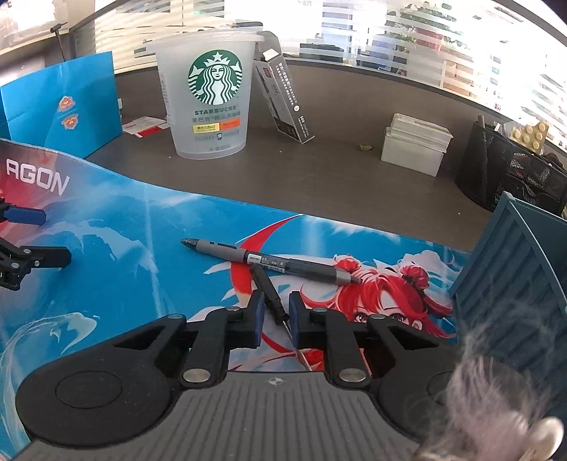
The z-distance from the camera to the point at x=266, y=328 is 15.7 cm.
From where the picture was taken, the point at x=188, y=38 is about 23.1 cm away.
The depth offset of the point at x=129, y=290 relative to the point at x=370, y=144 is -23.4 cm.
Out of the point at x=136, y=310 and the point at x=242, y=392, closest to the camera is the point at x=242, y=392.
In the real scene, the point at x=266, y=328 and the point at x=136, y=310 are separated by 9.1 cm, point to point.
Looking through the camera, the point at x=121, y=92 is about 54.1 cm away.
